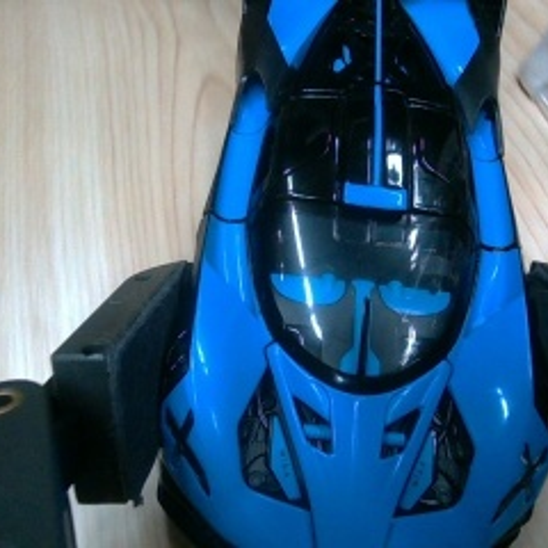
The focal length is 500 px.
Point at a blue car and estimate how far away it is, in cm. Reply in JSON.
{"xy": [357, 421], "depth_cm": 7.1}
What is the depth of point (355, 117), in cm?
8.7
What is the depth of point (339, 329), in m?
0.08
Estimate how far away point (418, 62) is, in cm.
9.2
